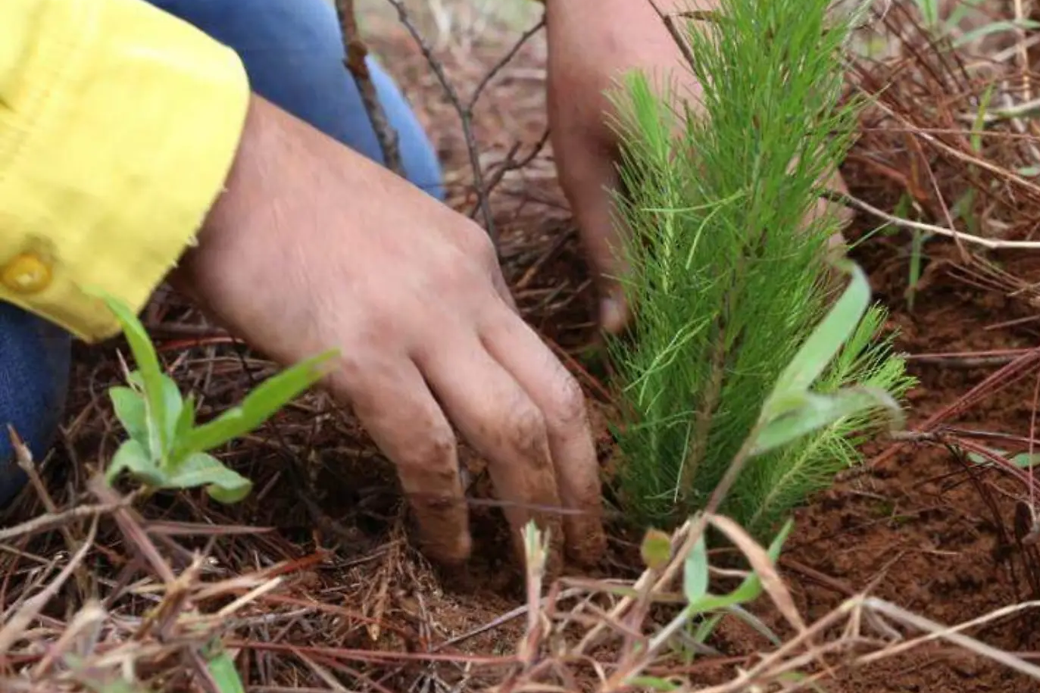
Not the pixel distance, the real one: how far is the green weed at [174, 422] from the dried twig at [986, 241] in centimeters? A rough figure will do.

34 cm

Please report the distance between the lens and the dried twig at [986, 241]. I need it in centimeters. A rough figure will do.

78 cm

The spot at pixel [758, 146] from the broken stick at [354, 42], distance in centimeters? A rough figure will do.

24 cm

How far away from the viewer does the broken stick at [354, 42] sit in centimeters? A rough figure will do.

81 cm

80 cm — is the green weed at [174, 422] closer than that to the camera? Answer yes or no.

yes

Does the spot at pixel [891, 275] sit beyond the 45 cm mark from the camera? Answer yes or no.

yes

Between the spot at pixel [40, 410] and the spot at pixel [758, 146], what's closest to the camera?

the spot at pixel [758, 146]

quick q: the spot at pixel [26, 195] under 100 cm from the cam? Answer yes or no.

yes

